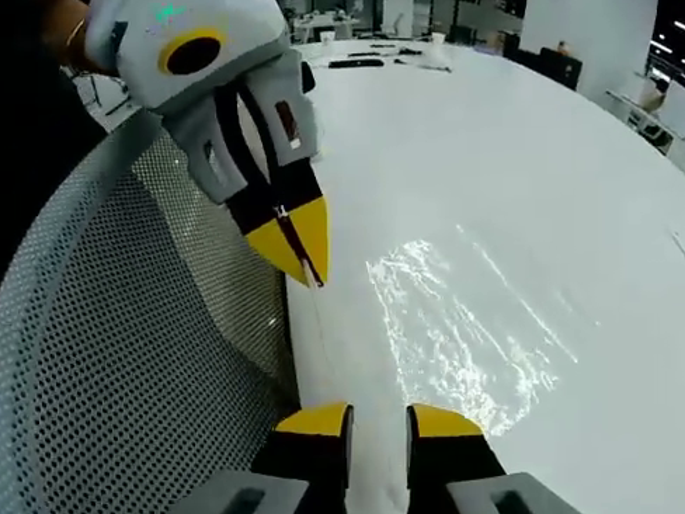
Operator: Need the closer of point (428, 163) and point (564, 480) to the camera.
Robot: point (564, 480)
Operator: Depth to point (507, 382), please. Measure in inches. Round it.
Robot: around 7 inches
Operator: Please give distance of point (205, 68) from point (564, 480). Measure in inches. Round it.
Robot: around 12 inches
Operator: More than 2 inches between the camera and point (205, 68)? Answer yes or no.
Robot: yes
